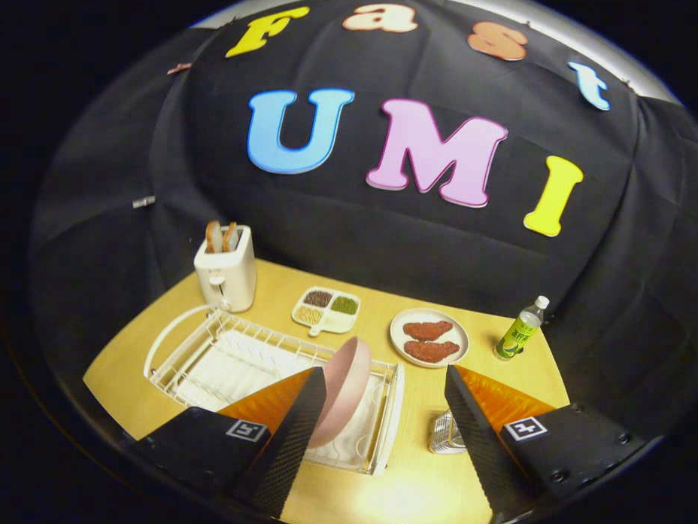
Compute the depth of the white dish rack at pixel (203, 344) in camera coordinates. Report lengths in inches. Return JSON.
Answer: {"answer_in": 18.2}
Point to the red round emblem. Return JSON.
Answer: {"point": null}
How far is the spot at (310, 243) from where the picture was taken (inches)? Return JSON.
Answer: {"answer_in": 30.7}
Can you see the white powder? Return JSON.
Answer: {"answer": false}
